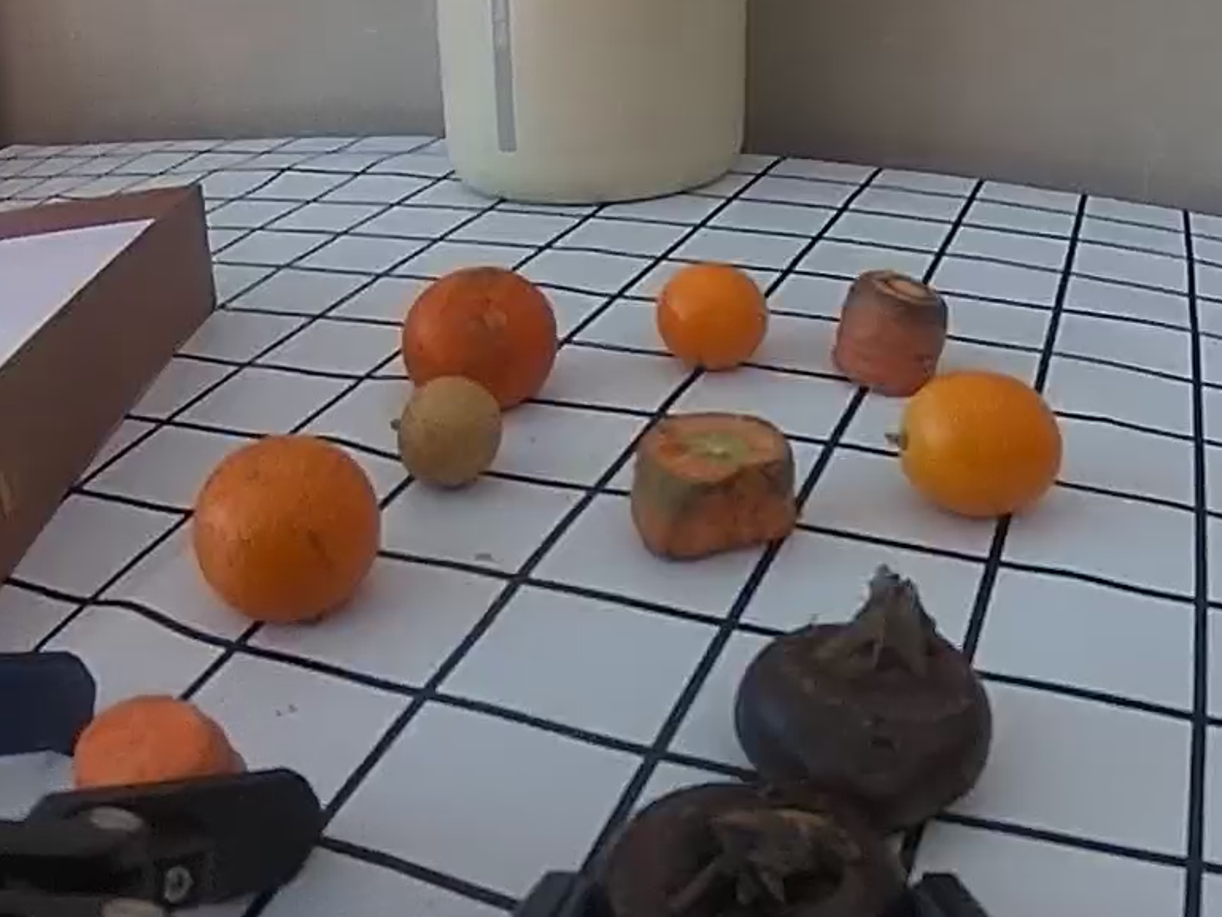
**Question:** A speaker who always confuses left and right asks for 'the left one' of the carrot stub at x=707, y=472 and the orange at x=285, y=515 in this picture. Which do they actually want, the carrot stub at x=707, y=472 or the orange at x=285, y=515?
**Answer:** The carrot stub.

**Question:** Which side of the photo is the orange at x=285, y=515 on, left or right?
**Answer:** Left.

